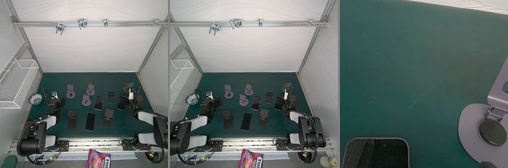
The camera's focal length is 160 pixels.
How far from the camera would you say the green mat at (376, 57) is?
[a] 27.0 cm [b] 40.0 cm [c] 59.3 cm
a
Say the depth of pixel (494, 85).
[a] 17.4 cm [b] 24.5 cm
a
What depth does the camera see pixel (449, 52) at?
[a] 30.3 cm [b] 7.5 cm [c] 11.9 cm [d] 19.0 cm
a
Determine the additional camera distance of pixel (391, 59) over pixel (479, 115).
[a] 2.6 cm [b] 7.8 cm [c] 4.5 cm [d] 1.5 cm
c
